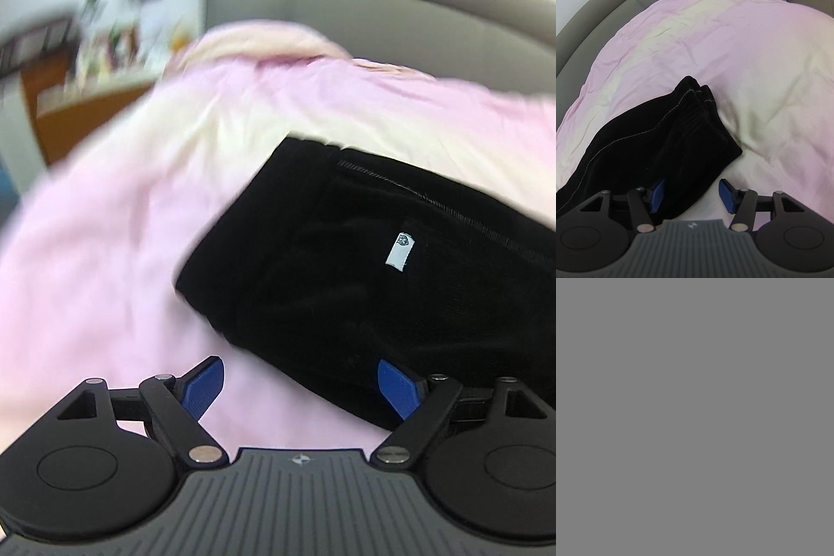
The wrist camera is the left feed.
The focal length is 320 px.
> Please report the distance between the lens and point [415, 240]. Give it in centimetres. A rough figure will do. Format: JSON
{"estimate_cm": 24}
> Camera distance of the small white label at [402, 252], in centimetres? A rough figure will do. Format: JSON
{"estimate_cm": 24}
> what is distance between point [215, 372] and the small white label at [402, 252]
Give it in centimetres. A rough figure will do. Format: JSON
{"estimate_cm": 18}
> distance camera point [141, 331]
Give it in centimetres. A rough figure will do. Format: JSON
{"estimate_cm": 23}
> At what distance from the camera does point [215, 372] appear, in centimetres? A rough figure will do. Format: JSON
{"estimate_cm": 13}
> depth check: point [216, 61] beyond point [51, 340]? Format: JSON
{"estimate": true}
